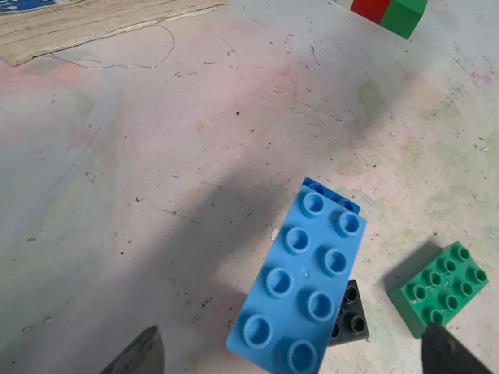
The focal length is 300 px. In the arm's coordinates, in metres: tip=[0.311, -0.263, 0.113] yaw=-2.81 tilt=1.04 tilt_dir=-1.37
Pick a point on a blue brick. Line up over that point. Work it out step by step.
Blue brick: at (279, 335)
Going straight down, the gripper lands at: (290, 329)
Error right in the image ≈ -0.003 m
Error up in the image ≈ -0.001 m
Image right, in the arm's axes = (cos(yaw), sin(yaw)) = (cos(-2.81), sin(-2.81)) = (-0.946, -0.326)
Image up, in the arm's axes = (-sin(yaw), cos(yaw)) = (0.326, -0.946)
Move = error right · image right + error up · image up = -0.003 · (-0.946, -0.326) + (-0.001) · (0.326, -0.946) = (0.003, 0.002) m
New position = tip + move = (0.311, -0.263) + (0.003, 0.002) = (0.314, -0.261) m
Length of the move = √(0.003² + 0.002²) = 0.004 m
Lined up to begin with (within 0.02 m)? 0.004 < 0.02, so yes
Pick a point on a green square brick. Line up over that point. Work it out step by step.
Green square brick: at (438, 292)
Going straight down, the gripper lands at: (290, 329)
Error right in the image ≈ 0.117 m
Error up in the image ≈ 0.027 m
Image right, in the arm's axes = (cos(yaw), sin(yaw)) = (cos(-2.81), sin(-2.81)) = (-0.946, -0.326)
Image up, in the arm's axes = (-sin(yaw), cos(yaw)) = (0.326, -0.946)
Move = error right · image right + error up · image up = 0.117 · (-0.946, -0.326) + 0.027 · (0.326, -0.946) = (-0.102, -0.064) m
New position = tip + move = (0.311, -0.263) + (-0.102, -0.064) = (0.209, -0.327) m
Length of the move = √((-0.102)² + (-0.064)²) = 0.120 m
Lined up to begin with (within 0.02 m)? 0.120 ≥ 0.02, so no
